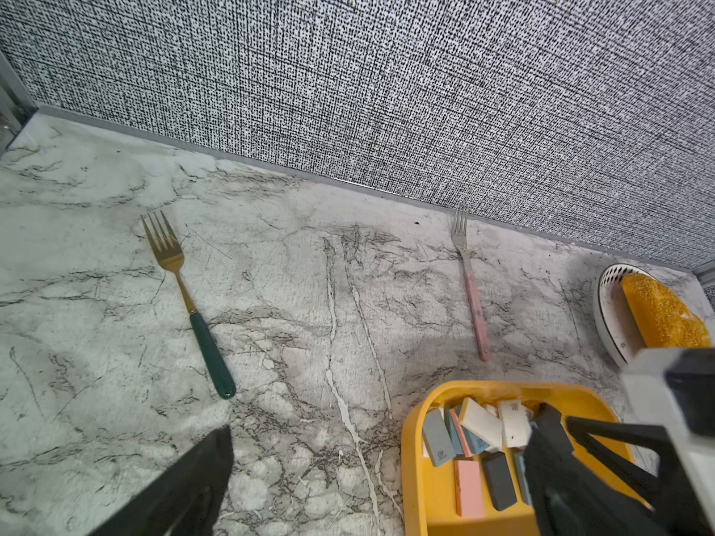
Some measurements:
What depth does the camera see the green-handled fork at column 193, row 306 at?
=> 29.7 centimetres
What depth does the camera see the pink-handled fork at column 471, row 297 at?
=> 38.7 centimetres
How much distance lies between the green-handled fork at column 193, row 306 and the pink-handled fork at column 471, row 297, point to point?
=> 32.1 centimetres
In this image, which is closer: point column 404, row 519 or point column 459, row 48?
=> point column 404, row 519
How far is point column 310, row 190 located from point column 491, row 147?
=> 25.1 centimetres
